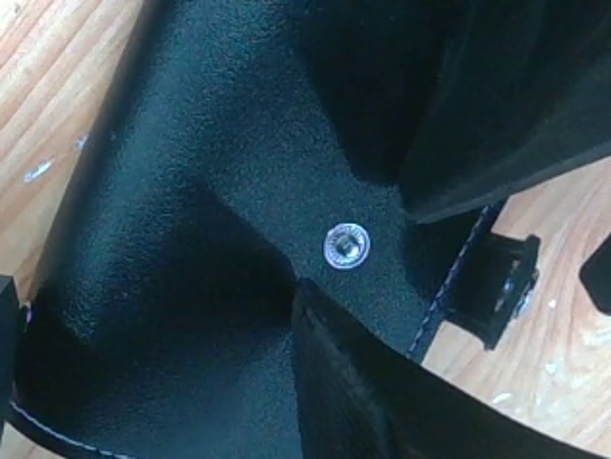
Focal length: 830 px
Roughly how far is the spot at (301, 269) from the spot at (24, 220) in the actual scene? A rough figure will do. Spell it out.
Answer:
Fifty-three millimetres.
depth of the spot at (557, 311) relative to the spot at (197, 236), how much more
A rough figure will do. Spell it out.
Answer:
Sixty-three millimetres.
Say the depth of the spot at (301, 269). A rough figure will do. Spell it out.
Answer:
One hundred forty-nine millimetres.
